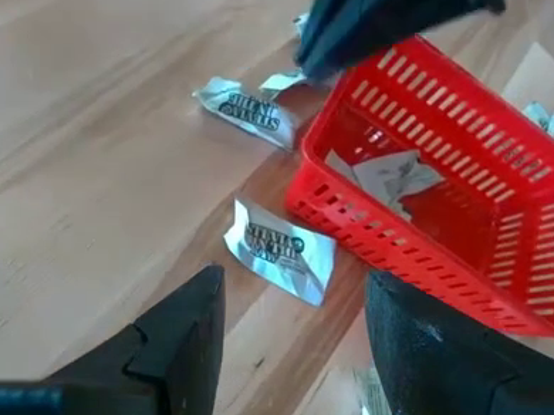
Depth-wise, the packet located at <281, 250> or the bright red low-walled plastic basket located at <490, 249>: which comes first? packet
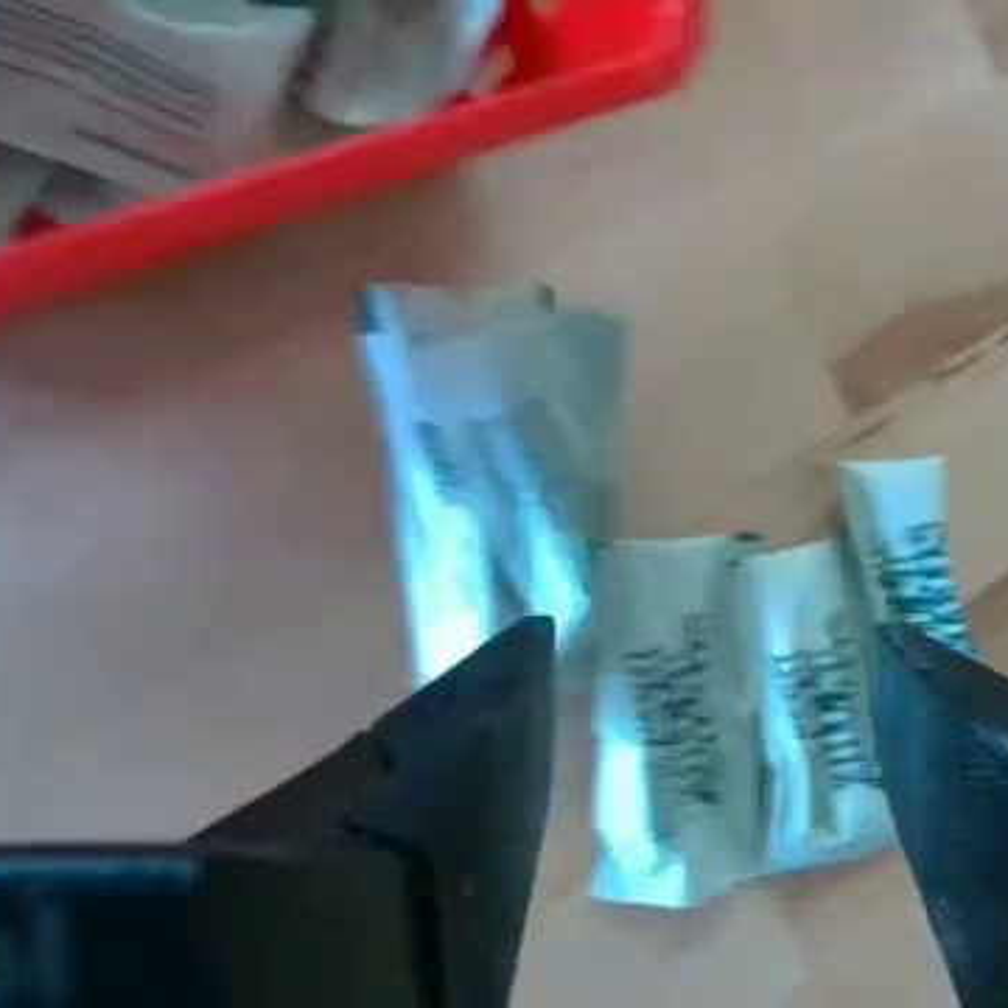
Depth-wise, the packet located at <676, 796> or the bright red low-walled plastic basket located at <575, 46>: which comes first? bright red low-walled plastic basket
